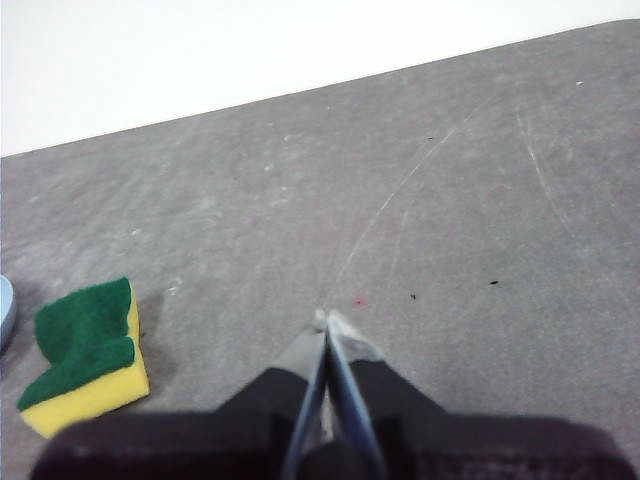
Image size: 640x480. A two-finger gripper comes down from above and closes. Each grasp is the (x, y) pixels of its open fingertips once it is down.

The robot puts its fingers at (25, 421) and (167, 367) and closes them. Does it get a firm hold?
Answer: Yes

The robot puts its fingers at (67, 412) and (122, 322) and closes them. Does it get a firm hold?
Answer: No

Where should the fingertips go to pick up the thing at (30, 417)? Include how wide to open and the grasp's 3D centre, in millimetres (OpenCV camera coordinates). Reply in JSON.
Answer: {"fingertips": [[31, 365], [156, 315]], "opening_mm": 88, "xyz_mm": [-166, 72, 323]}

